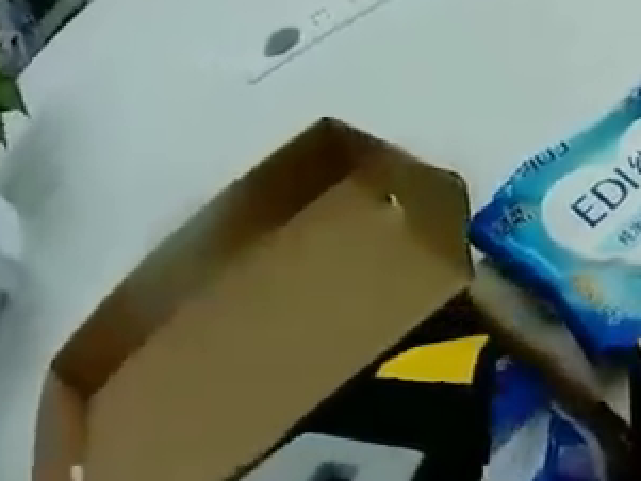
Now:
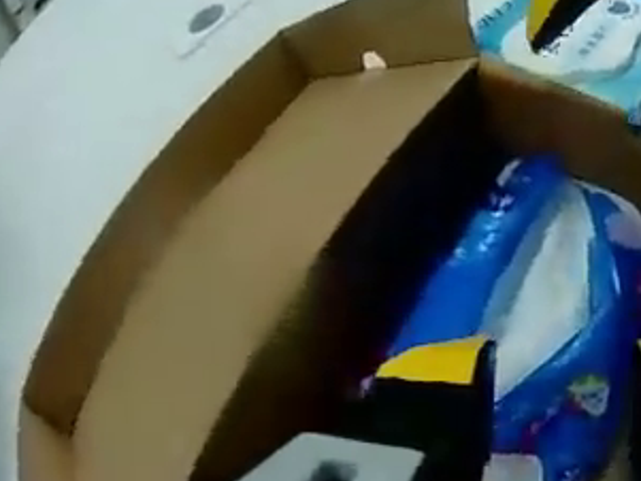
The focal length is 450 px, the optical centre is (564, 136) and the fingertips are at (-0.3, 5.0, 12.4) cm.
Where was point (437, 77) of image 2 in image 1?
[434, 285]
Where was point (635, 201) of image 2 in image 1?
[600, 435]
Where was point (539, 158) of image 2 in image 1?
[523, 372]
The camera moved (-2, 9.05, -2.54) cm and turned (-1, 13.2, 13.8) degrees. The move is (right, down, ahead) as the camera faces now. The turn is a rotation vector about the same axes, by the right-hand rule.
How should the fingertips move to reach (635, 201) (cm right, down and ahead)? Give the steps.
In image 1: (600, 435)
Lens distortion: too large to triangulate
Depth by eye: about 18.0 cm
Right of the camera = (x - centre x) * depth / focal length = (635 - 564) * 18.0 / 450 = 2.8 cm
Down from the camera = (y - centre y) * depth / focal length = (201 - 136) * 18.0 / 450 = 2.6 cm
From the fingertips = (right, down, depth) - fingertips = (2.8, 2.6, 18.0) - (-0.3, 5.0, 12.4) = (3.1, -2.4, 5.6) cm
Would the fingertips close on that exact spot? no
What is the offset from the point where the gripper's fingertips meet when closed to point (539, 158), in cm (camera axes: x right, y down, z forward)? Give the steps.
In image 1: (523, 372)
Lens distortion: too large to triangulate
Depth by eye: about 18.5 cm
Right of the camera = (x - centre x) * depth / focal length = (539 - 564) * 18.5 / 450 = -1.0 cm
Down from the camera = (y - centre y) * depth / focal length = (158 - 136) * 18.5 / 450 = 0.9 cm
From the fingertips = (right, down, depth) - fingertips = (-1.0, 0.9, 18.5) - (-0.3, 5.0, 12.4) = (-0.7, -4.1, 6.1) cm
Would the fingertips close on that exact spot? no
